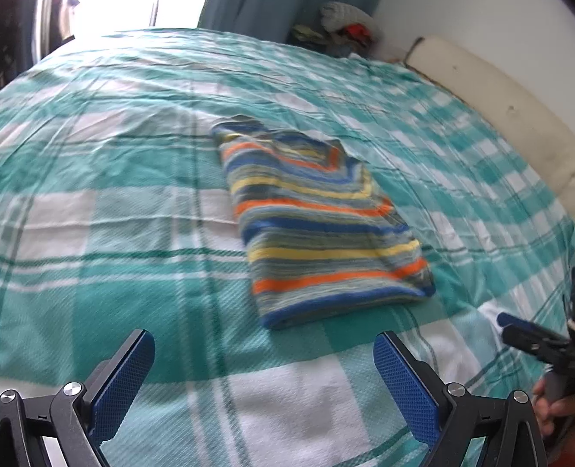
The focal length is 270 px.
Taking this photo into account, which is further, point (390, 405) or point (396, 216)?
point (396, 216)

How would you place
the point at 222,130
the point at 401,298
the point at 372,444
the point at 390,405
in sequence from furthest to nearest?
the point at 222,130 → the point at 401,298 → the point at 390,405 → the point at 372,444

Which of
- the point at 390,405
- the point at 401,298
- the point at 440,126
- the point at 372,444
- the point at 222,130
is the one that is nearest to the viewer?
the point at 372,444

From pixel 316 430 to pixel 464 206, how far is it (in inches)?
21.86

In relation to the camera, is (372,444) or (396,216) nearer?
(372,444)

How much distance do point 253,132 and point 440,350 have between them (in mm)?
308

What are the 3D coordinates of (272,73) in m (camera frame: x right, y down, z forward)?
(-0.032, -0.442, 0.642)

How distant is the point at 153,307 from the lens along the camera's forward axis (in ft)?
0.494

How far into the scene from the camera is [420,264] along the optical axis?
23.9cm

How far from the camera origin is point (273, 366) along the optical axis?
5.95 inches

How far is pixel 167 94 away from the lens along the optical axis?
366mm

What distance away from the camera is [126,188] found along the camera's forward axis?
0.683 ft

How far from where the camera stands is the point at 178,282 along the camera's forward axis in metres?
0.169

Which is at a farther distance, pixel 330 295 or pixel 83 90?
pixel 83 90

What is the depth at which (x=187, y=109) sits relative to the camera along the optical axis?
1.091 feet

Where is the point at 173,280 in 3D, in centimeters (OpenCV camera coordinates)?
(-7.8, 3.1, 16.8)

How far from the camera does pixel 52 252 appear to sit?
0.143 metres

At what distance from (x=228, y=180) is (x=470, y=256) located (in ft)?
1.265

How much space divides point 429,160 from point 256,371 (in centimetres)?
66.1

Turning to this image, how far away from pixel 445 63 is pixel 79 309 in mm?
1763

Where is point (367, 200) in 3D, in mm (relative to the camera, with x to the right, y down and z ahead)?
(92, -39, 298)

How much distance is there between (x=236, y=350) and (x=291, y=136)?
10.85 inches

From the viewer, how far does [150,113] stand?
30.2 centimetres
